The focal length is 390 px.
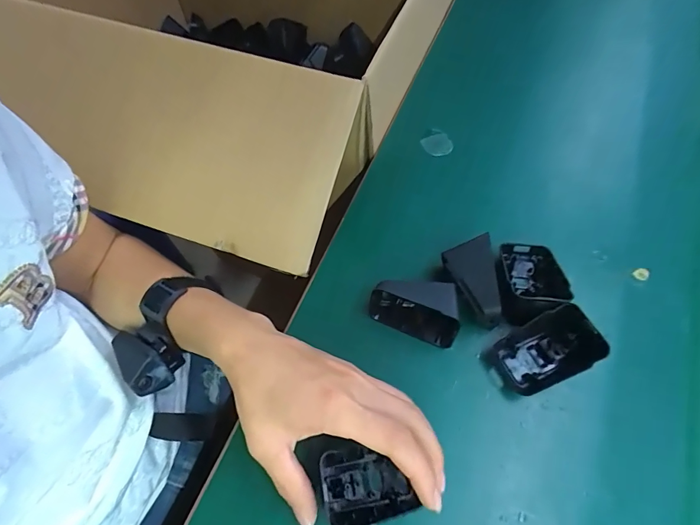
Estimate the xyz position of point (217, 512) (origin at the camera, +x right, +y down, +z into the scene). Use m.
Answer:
(-0.096, 0.183, 0.287)

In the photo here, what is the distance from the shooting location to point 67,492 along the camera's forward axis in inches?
11.85

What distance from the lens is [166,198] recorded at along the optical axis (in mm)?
476

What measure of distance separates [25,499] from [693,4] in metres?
0.878

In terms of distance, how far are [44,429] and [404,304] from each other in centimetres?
29.1

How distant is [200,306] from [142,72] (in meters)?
0.272

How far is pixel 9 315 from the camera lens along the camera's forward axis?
0.835ft

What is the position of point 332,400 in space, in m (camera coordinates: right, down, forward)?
(-0.010, 0.082, 0.235)

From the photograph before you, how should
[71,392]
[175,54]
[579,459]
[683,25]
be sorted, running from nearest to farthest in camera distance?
1. [579,459]
2. [71,392]
3. [175,54]
4. [683,25]

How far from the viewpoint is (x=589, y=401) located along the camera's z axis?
29.8 cm

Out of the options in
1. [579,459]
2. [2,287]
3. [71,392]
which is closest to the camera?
[2,287]

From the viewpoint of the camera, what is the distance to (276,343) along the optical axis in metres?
0.269

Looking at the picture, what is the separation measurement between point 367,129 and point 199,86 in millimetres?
175

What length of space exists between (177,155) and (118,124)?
2.79 inches

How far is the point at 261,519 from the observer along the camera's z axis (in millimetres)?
290

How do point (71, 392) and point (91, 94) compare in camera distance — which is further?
point (91, 94)

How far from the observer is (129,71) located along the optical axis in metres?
0.405

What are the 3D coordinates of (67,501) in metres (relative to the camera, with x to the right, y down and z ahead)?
(-0.217, 0.183, 0.301)

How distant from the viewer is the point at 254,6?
3.527ft

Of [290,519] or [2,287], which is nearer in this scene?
[2,287]

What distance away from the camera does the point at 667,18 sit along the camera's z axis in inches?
21.11

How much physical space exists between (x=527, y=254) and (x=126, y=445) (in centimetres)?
37.9

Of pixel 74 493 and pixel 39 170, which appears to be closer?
pixel 39 170
